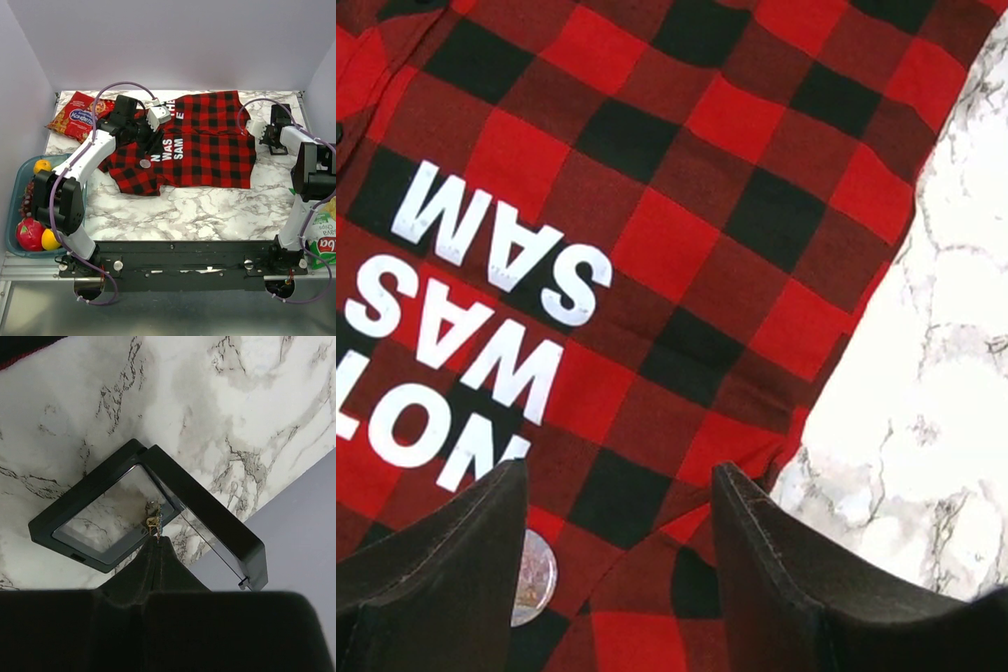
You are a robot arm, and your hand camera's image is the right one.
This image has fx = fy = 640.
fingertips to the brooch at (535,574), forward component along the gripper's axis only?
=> 3.7 centimetres.
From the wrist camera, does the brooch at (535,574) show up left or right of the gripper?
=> Left.
